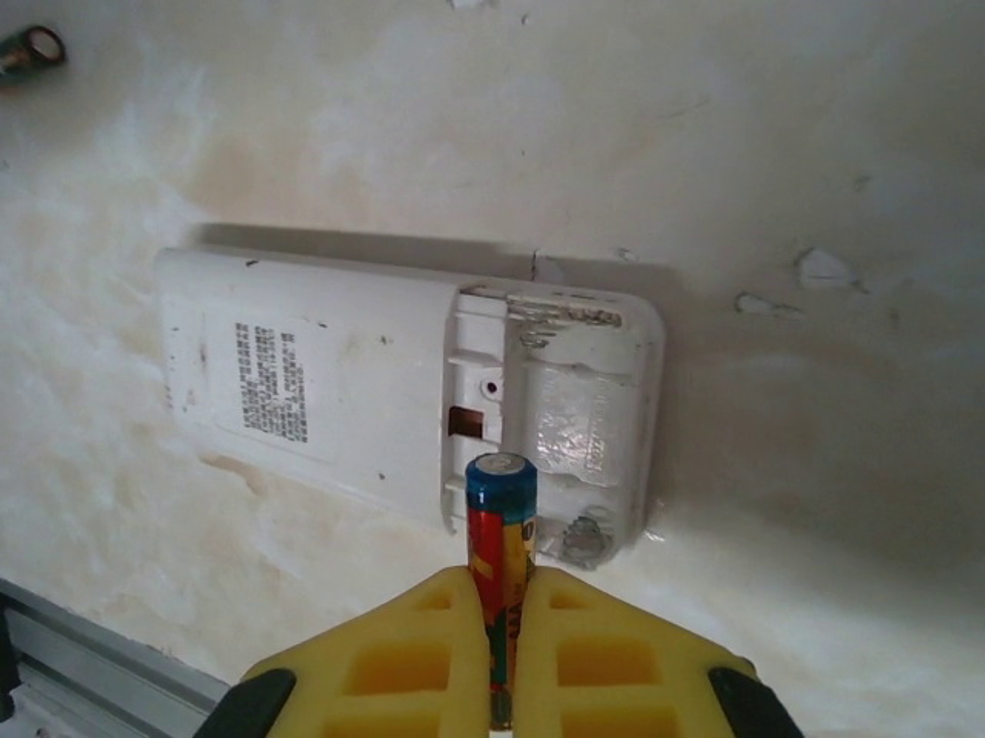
Tell me the width of the white rectangular plastic remote control in the real world. Round it.
Close to 2 inches.
what is distance between the table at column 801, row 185 and the battery at column 500, row 515
Round it.
Best guess: 3 inches.
Identify the one closer to the camera: the white rectangular plastic remote control or the table.
That's the table.
